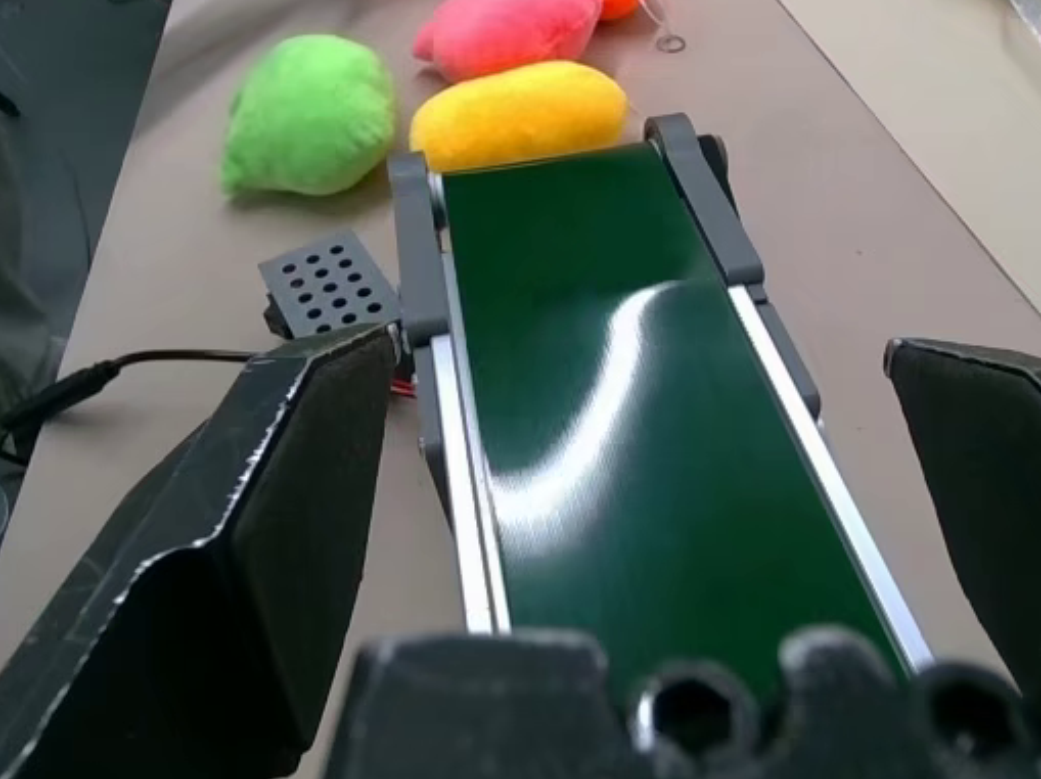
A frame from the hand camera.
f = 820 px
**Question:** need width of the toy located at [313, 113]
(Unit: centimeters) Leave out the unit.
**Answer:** 7.5

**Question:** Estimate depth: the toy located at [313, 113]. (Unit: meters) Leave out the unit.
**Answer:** 0.359

